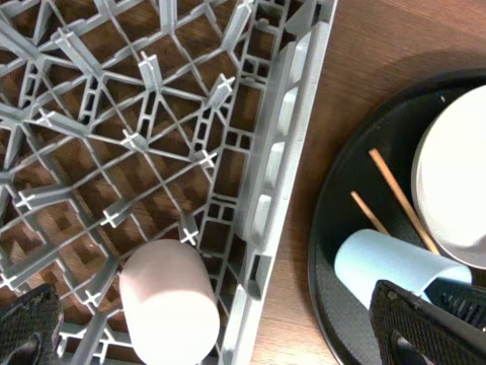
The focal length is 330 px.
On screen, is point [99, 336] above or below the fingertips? below
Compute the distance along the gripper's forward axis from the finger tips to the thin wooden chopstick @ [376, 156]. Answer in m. 0.231
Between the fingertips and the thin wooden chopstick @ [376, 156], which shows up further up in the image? the thin wooden chopstick @ [376, 156]
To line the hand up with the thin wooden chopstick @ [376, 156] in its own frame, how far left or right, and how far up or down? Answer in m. right 0.155 and down 0.046
